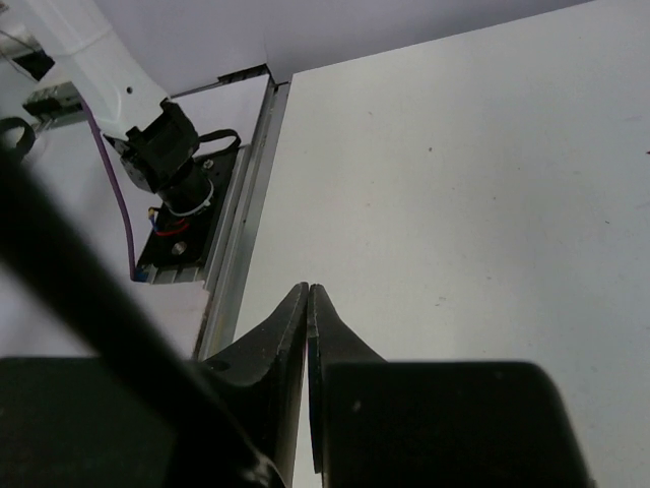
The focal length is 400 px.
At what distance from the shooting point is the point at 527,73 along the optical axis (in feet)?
1.645

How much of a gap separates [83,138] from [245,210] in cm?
46.3

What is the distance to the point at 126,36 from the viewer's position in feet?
2.202

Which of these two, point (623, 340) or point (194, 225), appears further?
point (194, 225)

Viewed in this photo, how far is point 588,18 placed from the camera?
53.1 centimetres

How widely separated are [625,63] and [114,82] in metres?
0.562

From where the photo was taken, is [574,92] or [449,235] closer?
[449,235]

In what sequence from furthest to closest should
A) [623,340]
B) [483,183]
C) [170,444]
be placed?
[483,183] → [623,340] → [170,444]

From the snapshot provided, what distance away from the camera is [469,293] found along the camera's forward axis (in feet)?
1.152

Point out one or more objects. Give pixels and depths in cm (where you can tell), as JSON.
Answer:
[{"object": "black motor mount", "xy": [168, 153], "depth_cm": 43.1}, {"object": "metal rail", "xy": [239, 254], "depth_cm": 47.5}, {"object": "blurred black cable", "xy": [81, 295]}]

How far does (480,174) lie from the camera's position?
427 mm

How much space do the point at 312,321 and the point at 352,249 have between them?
313mm

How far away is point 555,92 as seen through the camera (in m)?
0.468

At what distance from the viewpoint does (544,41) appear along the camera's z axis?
53.0 centimetres

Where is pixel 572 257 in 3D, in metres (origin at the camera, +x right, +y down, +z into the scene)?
(0.215, 0.007, 0.342)

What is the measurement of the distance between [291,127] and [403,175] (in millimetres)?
207

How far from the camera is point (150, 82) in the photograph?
1.321 feet

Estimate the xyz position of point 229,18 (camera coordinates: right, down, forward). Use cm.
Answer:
(-15.7, -37.7, 64.3)
